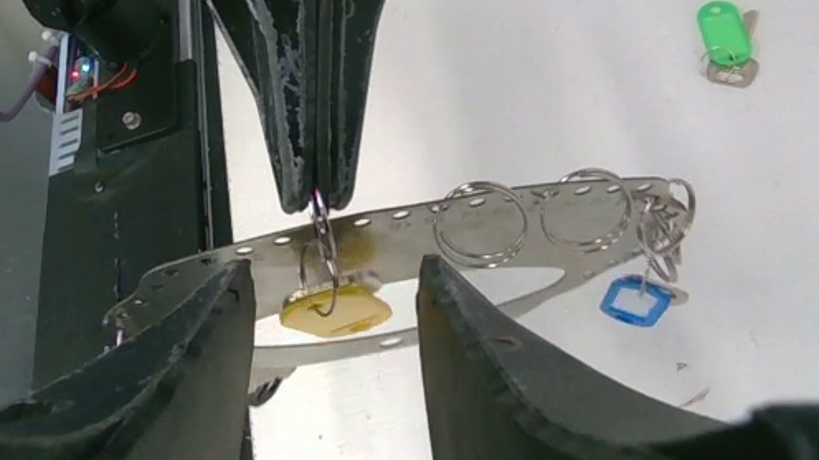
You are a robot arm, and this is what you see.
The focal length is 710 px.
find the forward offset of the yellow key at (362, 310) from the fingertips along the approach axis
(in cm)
1.0

